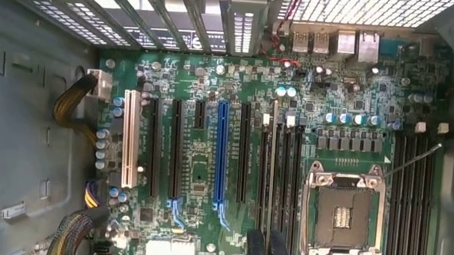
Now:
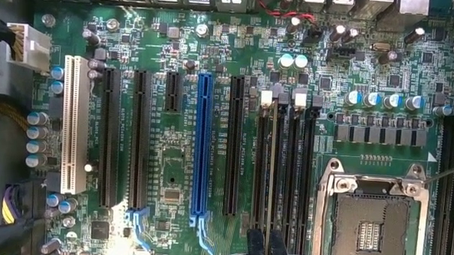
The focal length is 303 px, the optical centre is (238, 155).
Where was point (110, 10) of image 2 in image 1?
[153, 55]
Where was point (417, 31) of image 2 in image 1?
[373, 70]
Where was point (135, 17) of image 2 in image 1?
[172, 61]
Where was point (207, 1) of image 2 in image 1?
[224, 49]
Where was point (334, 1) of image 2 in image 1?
[314, 50]
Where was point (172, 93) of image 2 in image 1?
[200, 115]
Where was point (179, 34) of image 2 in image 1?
[203, 72]
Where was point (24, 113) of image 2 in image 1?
[93, 130]
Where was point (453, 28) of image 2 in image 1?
[401, 67]
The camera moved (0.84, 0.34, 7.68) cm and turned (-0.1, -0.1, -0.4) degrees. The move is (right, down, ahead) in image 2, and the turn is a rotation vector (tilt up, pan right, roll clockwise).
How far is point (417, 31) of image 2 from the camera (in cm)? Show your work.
In image 1: (373, 70)
Lens distortion: small
With the camera's turn undone = (373, 70) rotated by (0.1, 0.1, 0.4) degrees = (374, 70)
Shift in x = 374 − 417 = -43 px
Pixels from centre = 374 − 238 = 136 px
Depth = (focal length × move right − pixels from centre × move ahead) ÷ shift = (303 × 0.84 − 136 × 7.68) ÷ (-43) = (254.52 − 1044.48) ÷ (-43) = -789.96 ÷ (-43) = 18.4 cm
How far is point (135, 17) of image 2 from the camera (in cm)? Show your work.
In image 1: (172, 61)
Lens distortion: small
With the camera's turn undone = (172, 61) rotated by (0.1, 0.1, 0.4) degrees = (173, 60)
Shift in y = 60 − 17 = 43 px
Pixels from centre = 60 − 155 = -95 px
Depth = (focal length × move down − pixels from centre × move ahead) ÷ shift = (303 × 0.34 − (-95) × 7.68) ÷ 43 = (103.02 − (-729.6)) ÷ 43 = 832.62 ÷ 43 = 19.4 cm
